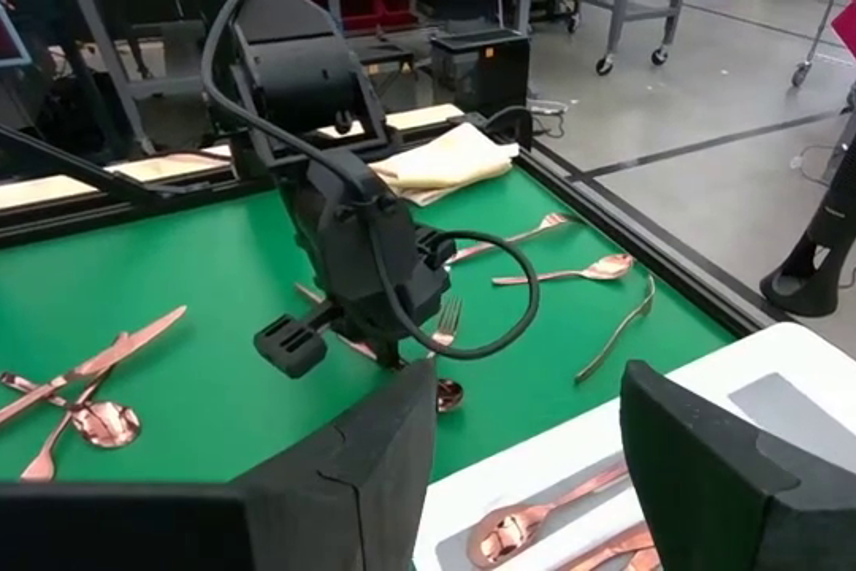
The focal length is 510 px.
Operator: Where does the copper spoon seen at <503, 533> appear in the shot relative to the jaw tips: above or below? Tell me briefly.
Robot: In the shot, the copper spoon seen at <503, 533> is below the jaw tips.
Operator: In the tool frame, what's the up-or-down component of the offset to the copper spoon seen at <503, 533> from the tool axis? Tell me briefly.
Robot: The copper spoon seen at <503, 533> is 9 inches down.
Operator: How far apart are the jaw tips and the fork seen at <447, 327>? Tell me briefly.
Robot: Roughly 16 inches.
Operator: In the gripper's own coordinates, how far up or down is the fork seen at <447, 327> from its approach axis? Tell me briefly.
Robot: It's 6 inches down.
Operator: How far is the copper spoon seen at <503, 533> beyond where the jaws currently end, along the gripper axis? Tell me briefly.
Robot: 7 inches in the pointing direction.
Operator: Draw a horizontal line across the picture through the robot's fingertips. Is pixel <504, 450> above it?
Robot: No.
